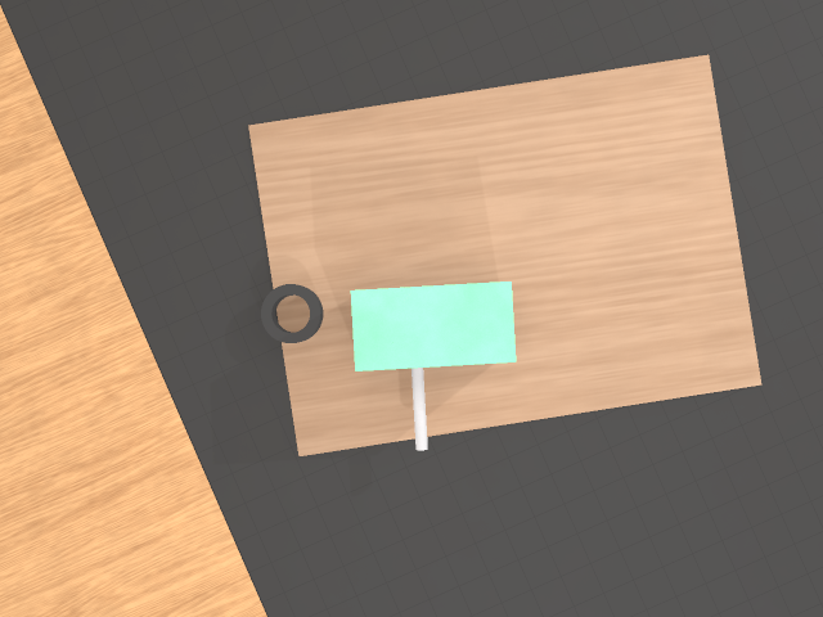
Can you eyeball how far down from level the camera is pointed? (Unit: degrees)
89

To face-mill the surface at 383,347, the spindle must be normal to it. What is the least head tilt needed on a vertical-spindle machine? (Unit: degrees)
0

